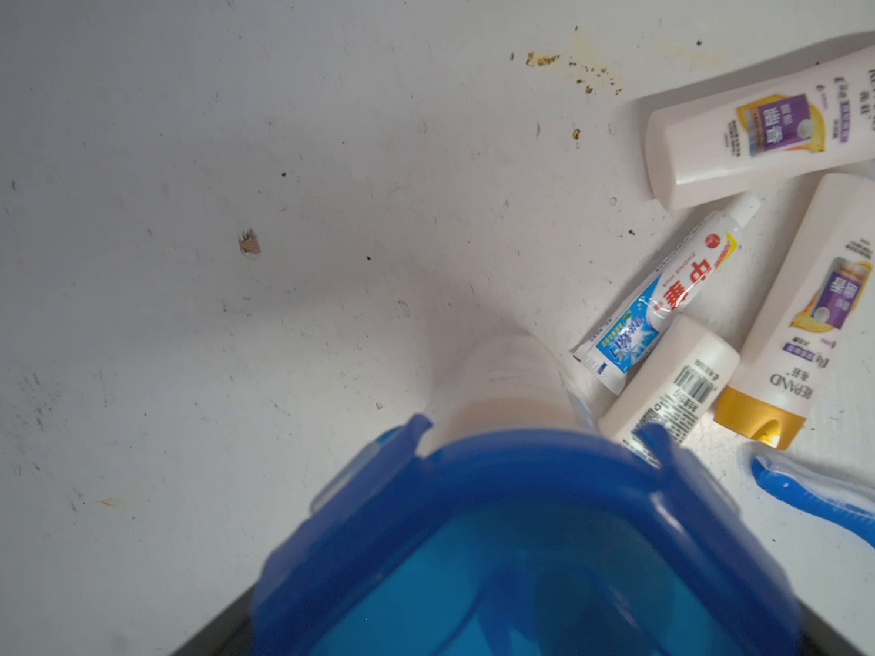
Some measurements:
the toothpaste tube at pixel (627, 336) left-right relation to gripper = right
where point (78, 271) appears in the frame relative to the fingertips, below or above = above
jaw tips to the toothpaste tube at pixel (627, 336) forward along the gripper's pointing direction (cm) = 10.5
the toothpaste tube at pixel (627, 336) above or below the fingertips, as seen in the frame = above
